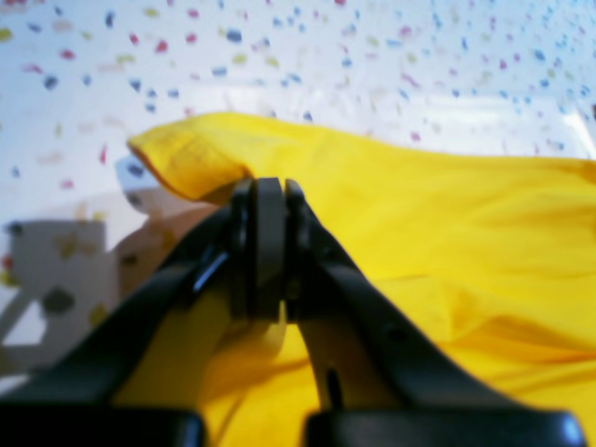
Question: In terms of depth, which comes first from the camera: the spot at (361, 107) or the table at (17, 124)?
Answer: the table at (17, 124)

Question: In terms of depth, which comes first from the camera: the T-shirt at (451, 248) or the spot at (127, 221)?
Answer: the spot at (127, 221)

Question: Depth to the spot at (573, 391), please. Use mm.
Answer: 213 millimetres

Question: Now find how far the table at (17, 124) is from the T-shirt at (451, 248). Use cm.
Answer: 27.4 centimetres

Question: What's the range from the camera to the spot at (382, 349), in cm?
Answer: 6.1 centimetres

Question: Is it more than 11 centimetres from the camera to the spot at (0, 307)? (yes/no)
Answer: yes

